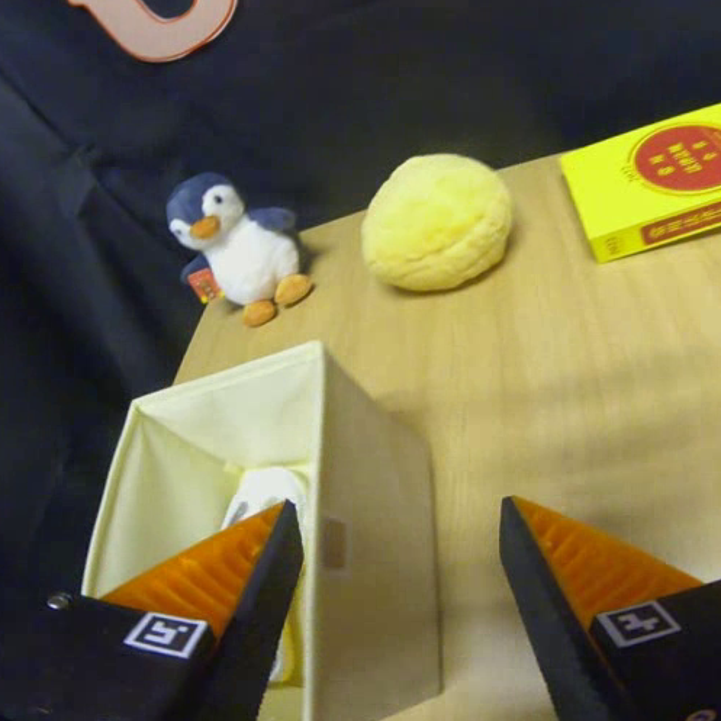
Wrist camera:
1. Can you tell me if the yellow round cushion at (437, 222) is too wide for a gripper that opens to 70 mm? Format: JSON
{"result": true}
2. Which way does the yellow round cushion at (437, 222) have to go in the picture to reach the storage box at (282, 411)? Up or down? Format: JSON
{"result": "down"}
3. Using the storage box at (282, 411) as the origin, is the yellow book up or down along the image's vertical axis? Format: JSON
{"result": "up"}
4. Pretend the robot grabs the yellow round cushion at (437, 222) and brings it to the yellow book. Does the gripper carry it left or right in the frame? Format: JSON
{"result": "right"}
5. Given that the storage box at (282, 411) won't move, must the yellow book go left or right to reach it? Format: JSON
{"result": "left"}
